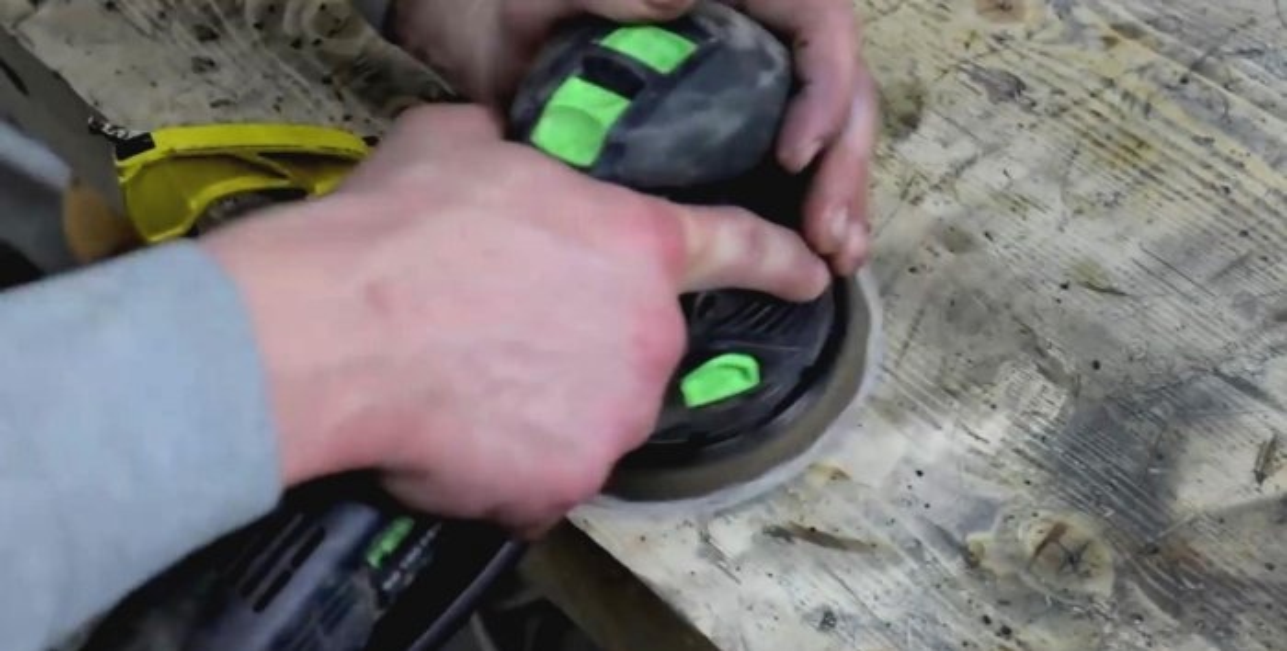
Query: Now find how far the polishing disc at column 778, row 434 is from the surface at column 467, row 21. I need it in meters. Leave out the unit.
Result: 0.192
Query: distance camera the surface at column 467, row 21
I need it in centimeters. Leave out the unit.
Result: 99.5
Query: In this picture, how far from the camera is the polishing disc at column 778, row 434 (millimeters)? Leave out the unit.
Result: 952
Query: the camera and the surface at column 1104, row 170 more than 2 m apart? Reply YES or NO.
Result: NO.
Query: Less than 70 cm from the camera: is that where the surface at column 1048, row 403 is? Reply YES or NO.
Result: NO.
